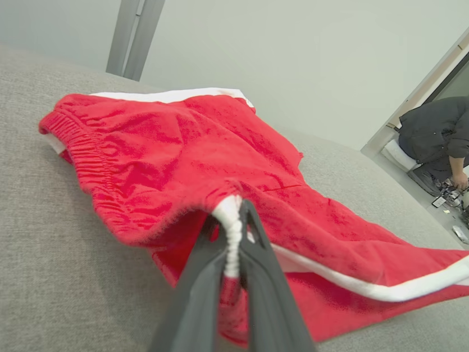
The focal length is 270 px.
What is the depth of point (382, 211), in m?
0.407
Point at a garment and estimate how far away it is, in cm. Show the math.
Pixel: (444, 127)
Endpoints: (449, 98), (458, 157)
Apparent size = √((458 − 449)² + (157 − 98)²) = 60 px
Physical size ≈ 44.6 cm
Distance from the camera = focal length × physical size / apparent size = 270 × 44.6 / 60 = 200.7 cm
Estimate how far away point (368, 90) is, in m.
0.940
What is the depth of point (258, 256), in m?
0.075
